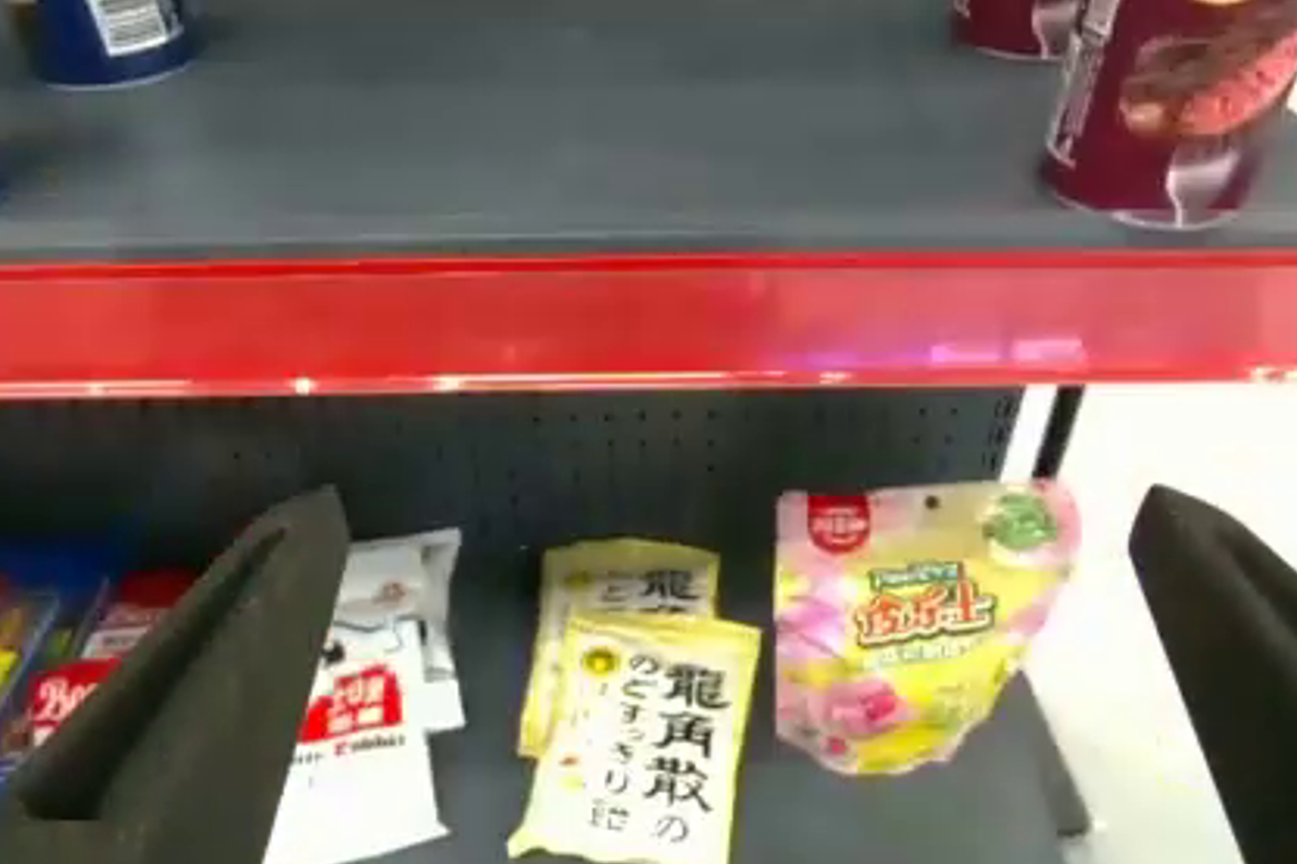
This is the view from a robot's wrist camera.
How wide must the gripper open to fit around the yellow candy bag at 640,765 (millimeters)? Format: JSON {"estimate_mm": 121}
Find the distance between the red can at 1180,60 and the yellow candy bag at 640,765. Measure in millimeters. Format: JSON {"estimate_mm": 479}
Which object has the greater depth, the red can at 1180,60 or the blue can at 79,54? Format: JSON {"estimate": "blue can"}
